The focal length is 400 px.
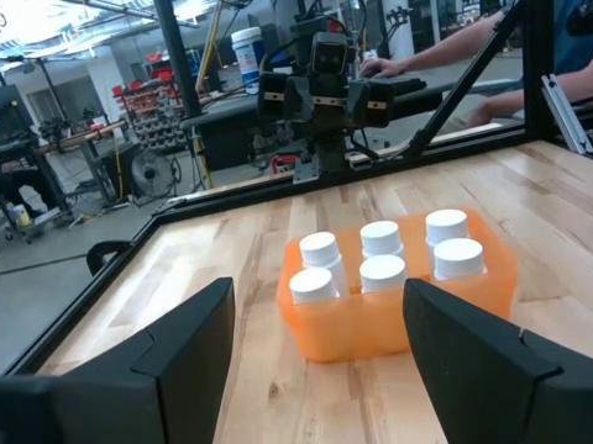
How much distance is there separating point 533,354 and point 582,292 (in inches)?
13.36

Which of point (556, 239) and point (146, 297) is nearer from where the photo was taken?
point (556, 239)

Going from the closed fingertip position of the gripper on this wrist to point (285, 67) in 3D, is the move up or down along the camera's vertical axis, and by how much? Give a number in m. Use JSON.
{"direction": "up", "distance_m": 0.247}

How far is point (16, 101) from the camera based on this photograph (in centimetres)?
338.9

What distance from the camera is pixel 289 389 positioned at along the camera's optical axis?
0.322 metres

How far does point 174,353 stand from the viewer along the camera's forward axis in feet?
0.213

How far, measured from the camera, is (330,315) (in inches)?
12.30

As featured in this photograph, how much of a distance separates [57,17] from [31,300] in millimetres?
2798

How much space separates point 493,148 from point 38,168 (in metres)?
3.735

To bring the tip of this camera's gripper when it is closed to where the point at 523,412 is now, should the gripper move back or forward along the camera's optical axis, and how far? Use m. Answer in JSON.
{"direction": "back", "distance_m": 0.048}

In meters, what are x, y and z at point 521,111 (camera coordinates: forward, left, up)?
(0.720, -0.399, 0.196)

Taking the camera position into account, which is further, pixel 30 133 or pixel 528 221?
pixel 30 133

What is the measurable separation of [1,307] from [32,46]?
8.689ft

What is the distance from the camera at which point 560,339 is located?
0.985 feet

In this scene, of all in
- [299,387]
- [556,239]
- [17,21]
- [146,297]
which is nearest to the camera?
[299,387]

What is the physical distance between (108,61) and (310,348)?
435.1cm

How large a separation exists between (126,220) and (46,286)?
3.122 ft

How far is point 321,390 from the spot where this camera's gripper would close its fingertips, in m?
0.233

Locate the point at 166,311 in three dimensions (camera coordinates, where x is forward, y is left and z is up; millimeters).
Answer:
(475, 157, -108)

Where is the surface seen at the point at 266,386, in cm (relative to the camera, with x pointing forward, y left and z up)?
(33.0, 2.6, -13.7)

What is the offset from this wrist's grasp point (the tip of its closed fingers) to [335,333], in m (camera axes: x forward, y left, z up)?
(0.213, -0.024, -0.070)

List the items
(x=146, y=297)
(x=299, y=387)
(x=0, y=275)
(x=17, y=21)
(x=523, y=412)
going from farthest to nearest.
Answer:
(x=17, y=21)
(x=0, y=275)
(x=146, y=297)
(x=299, y=387)
(x=523, y=412)

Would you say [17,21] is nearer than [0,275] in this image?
No

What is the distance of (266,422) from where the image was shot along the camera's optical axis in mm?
298

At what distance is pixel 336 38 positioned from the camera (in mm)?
542

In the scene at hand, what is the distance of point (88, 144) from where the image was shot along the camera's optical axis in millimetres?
3414

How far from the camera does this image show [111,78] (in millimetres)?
3928
